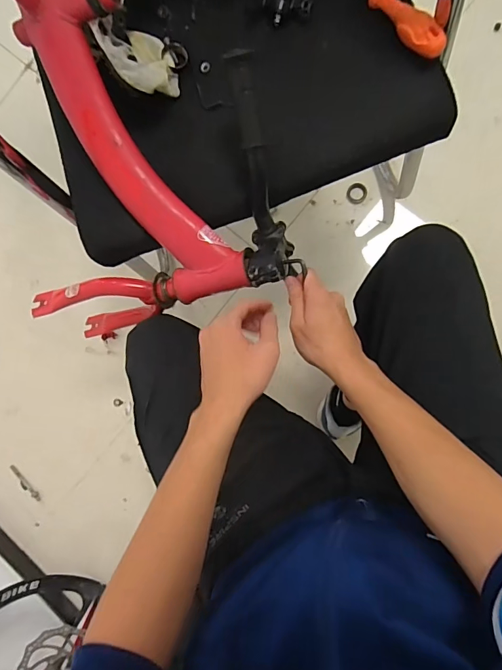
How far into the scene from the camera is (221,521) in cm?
43.6

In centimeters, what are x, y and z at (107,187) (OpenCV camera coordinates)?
(-18.0, -18.5, 52.2)

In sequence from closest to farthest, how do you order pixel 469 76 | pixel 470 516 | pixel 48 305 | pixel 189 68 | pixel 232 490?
pixel 470 516
pixel 232 490
pixel 189 68
pixel 48 305
pixel 469 76

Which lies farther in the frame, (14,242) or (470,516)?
(14,242)

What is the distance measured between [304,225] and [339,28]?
0.463 meters

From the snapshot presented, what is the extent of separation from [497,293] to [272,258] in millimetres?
673

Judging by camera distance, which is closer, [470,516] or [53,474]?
[470,516]

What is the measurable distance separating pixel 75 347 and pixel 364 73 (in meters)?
0.859

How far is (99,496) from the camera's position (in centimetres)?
100.3

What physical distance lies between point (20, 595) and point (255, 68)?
41.63 inches

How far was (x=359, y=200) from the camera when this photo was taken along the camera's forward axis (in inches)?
36.53

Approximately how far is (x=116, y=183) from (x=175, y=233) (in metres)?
0.091

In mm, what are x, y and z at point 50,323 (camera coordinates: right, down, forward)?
(-500, -29, 1040)

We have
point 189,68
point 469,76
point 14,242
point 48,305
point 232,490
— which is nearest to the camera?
point 232,490

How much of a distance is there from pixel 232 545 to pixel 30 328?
2.787 feet

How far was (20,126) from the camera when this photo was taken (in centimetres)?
110.7

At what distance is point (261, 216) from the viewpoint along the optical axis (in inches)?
20.29

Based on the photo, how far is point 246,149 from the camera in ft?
1.477

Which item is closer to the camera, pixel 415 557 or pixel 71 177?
pixel 415 557

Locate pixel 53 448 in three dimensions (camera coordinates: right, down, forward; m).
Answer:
(-0.490, 0.281, 1.036)

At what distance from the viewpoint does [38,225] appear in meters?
1.008

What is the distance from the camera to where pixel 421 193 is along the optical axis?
0.931 metres

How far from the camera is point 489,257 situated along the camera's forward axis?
91.8 centimetres
